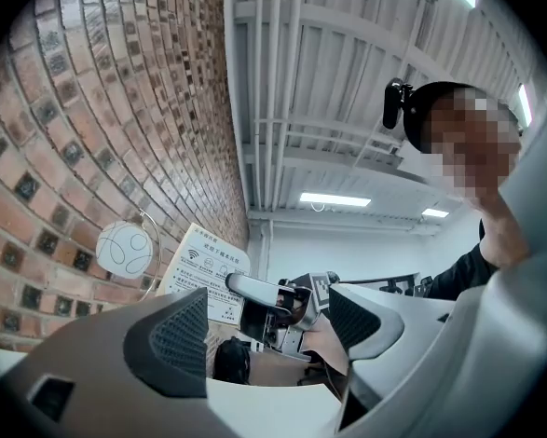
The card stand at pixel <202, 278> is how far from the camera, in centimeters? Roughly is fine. 17 centimeters.
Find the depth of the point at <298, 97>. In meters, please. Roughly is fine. 1.38 meters.
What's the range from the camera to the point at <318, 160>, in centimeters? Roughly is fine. 193 centimeters.
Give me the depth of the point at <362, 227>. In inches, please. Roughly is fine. 125 inches.
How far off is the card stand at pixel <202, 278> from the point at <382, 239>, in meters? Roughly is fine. 4.64 meters.
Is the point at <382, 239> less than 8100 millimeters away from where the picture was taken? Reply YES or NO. YES.
